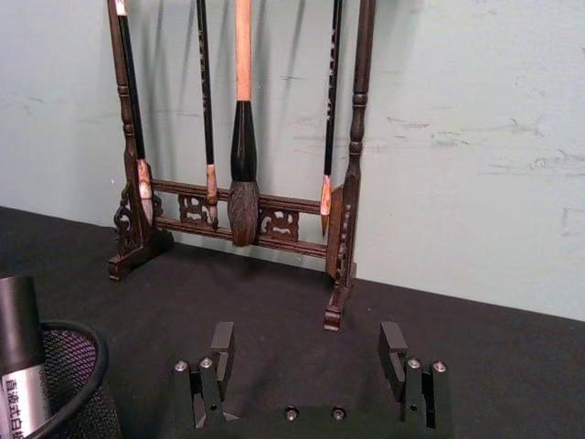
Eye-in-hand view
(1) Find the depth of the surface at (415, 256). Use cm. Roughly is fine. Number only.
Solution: 38
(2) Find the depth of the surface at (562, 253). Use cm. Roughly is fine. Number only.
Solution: 33
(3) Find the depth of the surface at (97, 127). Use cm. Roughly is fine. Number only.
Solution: 49
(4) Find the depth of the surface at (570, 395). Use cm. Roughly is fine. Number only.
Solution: 26
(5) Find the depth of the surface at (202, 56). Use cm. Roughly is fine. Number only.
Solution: 32
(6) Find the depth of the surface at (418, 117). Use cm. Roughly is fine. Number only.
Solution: 34
